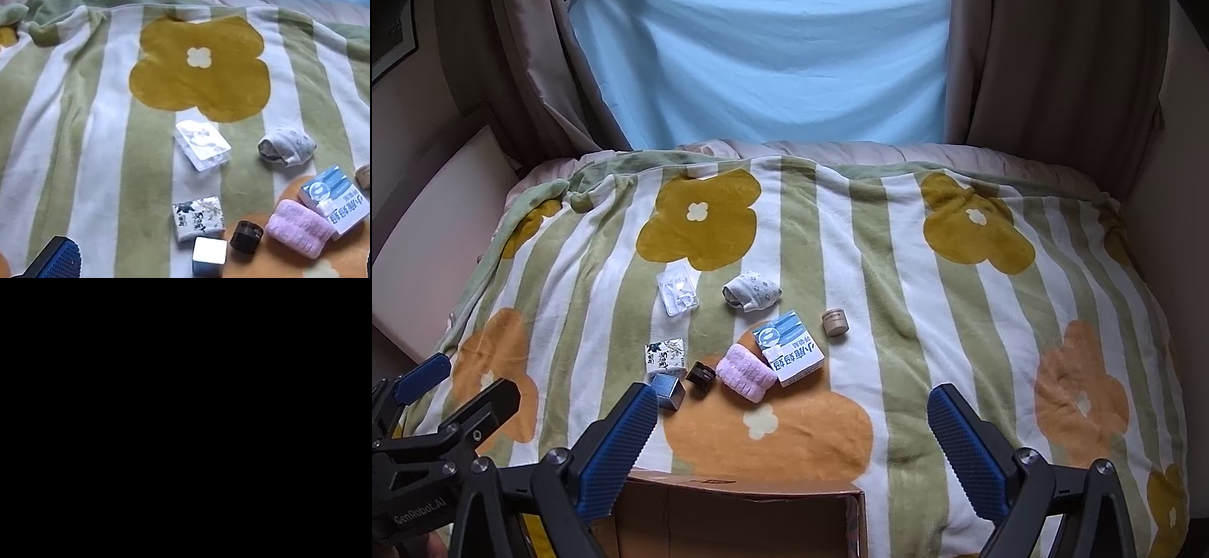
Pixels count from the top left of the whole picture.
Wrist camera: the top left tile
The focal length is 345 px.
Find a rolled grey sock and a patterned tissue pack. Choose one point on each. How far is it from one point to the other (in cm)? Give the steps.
Rolled grey sock: pixel (285, 147), depth: about 50.1 cm
Patterned tissue pack: pixel (197, 218), depth: about 46.5 cm
Gap across the image: about 16.0 cm
Depth gap = 50.1 - 46.5 = 3.6 cm
Straight-line distance = sqrt(gap across the image^2 + depth gap^2) = sqrt(16.0^2 + 3.6^2) = 16.4 cm
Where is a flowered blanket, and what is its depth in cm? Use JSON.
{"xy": [57, 114], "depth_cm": 52.6}
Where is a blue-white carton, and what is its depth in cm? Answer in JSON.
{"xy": [335, 205], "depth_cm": 45.8}
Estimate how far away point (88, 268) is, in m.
0.422
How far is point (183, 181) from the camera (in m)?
0.505
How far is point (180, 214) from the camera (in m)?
0.465
